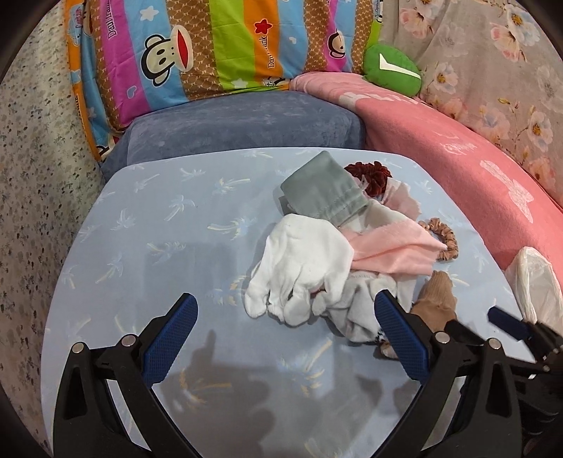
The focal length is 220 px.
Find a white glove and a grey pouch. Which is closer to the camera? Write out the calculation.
White glove: pixel (308, 255), depth: about 18.6 cm
Grey pouch: pixel (321, 190), depth: about 22.9 cm
Depths: 18.6 < 22.9
Closer: white glove
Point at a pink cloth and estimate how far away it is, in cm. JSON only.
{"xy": [401, 118], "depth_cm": 50.5}
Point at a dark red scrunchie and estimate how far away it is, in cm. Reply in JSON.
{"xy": [376, 174], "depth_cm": 29.4}
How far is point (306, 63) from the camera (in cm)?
74.4
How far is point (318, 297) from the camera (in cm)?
16.4
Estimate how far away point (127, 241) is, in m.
0.22
